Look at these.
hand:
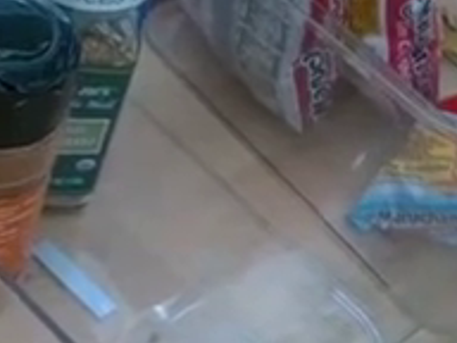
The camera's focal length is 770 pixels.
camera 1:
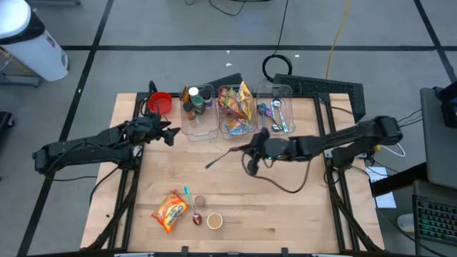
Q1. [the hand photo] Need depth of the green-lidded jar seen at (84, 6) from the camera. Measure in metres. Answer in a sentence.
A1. The green-lidded jar seen at (84, 6) appears at a camera distance of 0.228m.

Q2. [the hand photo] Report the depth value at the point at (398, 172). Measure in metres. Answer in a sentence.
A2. The camera sees the point at (398, 172) at a depth of 0.352m.

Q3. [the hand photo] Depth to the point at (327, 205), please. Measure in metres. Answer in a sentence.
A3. Measured from the camera, the point at (327, 205) is 0.362m away.

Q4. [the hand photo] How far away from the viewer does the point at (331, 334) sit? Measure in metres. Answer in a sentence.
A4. The point at (331, 334) sits 0.313m from the camera.

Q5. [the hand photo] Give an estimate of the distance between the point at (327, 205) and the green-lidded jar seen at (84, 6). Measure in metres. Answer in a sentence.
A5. The point at (327, 205) and the green-lidded jar seen at (84, 6) sit about 0.172m from each other.

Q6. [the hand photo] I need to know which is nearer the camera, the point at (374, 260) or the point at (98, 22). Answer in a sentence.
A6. Between the point at (374, 260) and the point at (98, 22), the one that comes first in depth is the point at (98, 22).

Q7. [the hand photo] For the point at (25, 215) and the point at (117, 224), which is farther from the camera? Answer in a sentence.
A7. Between the point at (25, 215) and the point at (117, 224), the greater distance from the camera belongs to the point at (117, 224).

